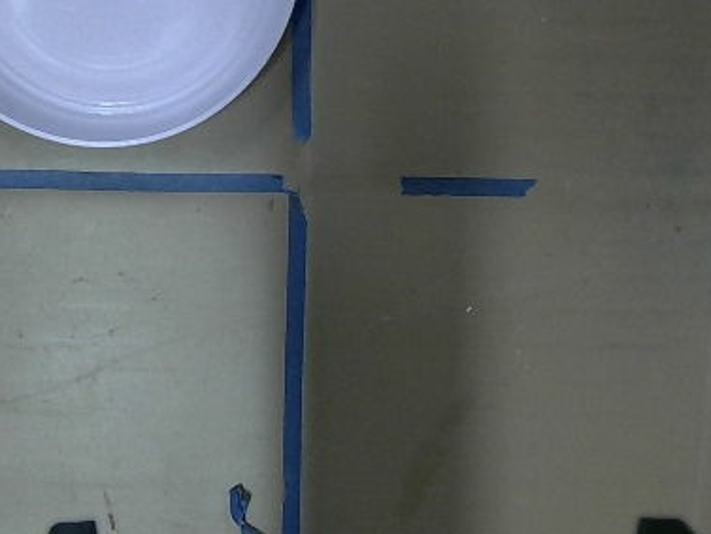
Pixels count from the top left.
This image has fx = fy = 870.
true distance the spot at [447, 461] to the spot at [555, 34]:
247 millimeters
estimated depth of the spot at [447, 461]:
513 millimeters
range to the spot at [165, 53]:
447 millimeters
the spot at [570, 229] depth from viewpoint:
492 millimeters
